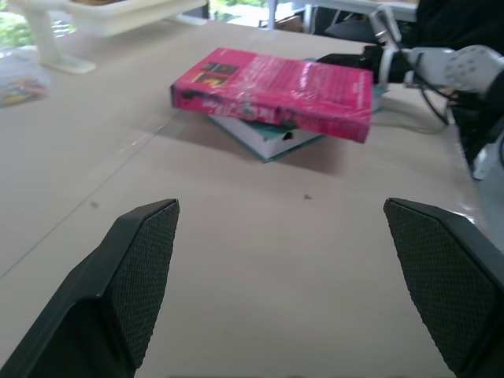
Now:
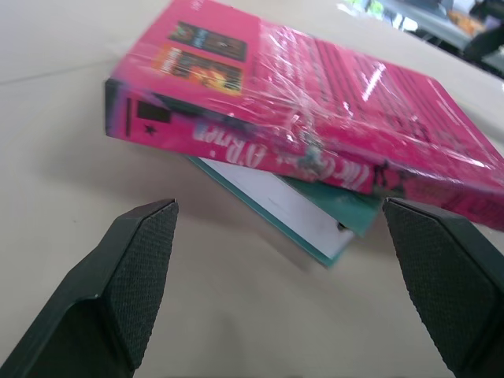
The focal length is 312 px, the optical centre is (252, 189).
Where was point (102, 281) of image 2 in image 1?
on the gripper
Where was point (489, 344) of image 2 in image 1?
on the gripper
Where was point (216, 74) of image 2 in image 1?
moved
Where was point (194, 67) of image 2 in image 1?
moved
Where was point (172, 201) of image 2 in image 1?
on the gripper
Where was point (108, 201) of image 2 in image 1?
hidden
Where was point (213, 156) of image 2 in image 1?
moved
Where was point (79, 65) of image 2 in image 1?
[58, 215]
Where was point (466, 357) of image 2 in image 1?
on the gripper
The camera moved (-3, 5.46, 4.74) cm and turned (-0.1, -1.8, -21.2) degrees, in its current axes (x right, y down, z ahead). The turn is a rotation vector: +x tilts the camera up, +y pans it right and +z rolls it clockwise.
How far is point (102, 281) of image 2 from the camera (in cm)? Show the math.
In image 1: it moves with the camera, so can't triangulate
Estimated depth ≈ 5.9 cm
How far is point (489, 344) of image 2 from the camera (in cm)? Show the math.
In image 1: it moves with the camera, so can't triangulate
Estimated depth ≈ 6.1 cm
